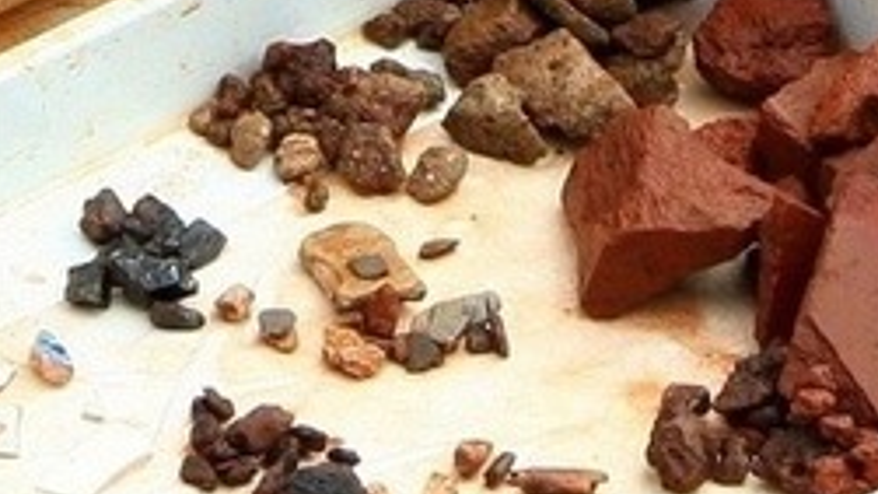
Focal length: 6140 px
Operator: From where this photo was taken, how far away is the rock fragment at (652, 211) (metres)? Return JSON.
Robot: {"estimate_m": 1.8}
Operator: What is the depth value of the surface at (477, 229) (metres)? Return JSON.
Robot: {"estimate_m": 1.8}
Operator: How far into the scene is the surface at (19, 254), counting from the camera (metres)? Return JSON.
Robot: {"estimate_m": 1.8}
Operator: Given 4 m, is the surface at (540, 218) nearer the camera than that? Return JSON.
Robot: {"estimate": true}
Operator: What's the straight distance from the surface at (19, 254) over to the surface at (711, 12) (metres)? Return JSON.
Robot: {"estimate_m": 0.2}
Operator: Say whether the surface at (711, 12) is located less than 2.6 m from the camera that shot this. Return JSON.
Robot: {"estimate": true}
